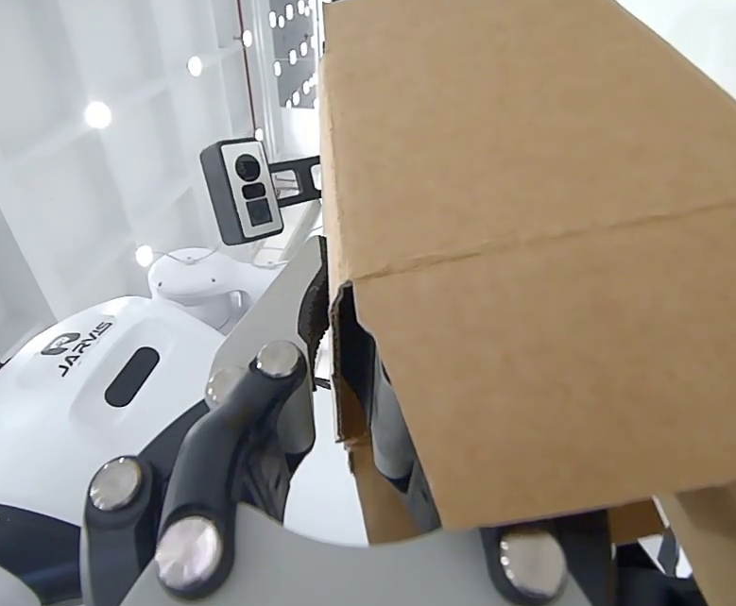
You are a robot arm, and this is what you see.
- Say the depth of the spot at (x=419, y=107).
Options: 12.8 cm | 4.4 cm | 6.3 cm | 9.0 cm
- 9.0 cm
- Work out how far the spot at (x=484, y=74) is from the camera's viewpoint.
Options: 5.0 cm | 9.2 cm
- 9.2 cm
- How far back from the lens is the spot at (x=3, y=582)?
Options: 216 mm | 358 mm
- 358 mm
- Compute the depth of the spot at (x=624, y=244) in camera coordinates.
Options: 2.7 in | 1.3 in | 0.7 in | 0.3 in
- 2.7 in
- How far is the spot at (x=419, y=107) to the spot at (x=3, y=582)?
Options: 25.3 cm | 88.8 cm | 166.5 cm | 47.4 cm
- 47.4 cm
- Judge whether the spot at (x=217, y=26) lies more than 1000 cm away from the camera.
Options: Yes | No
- No
